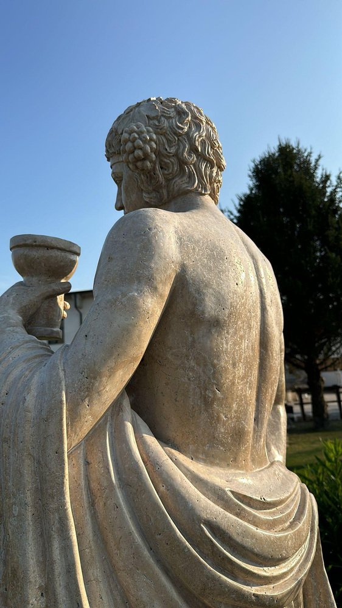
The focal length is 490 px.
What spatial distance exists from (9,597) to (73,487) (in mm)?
332

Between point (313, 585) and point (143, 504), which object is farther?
point (313, 585)

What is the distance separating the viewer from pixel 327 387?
918 inches

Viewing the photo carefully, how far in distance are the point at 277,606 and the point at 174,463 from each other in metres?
0.60

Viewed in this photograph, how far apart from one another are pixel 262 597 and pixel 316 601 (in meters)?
0.58

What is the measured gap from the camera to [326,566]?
4.75m

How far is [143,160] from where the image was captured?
197cm

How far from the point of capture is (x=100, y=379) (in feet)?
4.94

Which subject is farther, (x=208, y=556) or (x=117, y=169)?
(x=117, y=169)

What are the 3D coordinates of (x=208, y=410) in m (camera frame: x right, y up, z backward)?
(0.13, -0.37, -1.71)

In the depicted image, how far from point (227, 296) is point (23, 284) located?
0.81 meters

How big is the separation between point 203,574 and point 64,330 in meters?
16.5

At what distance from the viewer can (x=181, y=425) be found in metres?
1.69

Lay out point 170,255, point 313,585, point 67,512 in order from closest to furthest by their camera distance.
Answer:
point 67,512 → point 170,255 → point 313,585

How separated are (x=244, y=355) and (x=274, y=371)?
0.25 m

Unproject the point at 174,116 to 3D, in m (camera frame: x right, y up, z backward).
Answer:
(0.02, 0.77, -2.00)

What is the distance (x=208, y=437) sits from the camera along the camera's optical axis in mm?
1718

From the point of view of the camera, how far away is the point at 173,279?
1693 millimetres

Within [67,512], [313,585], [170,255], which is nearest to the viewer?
[67,512]

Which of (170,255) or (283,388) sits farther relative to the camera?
(283,388)

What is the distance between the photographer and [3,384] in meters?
1.50

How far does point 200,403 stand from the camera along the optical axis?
5.56 feet

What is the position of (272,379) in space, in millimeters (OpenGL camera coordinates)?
(422, -314, -2016)
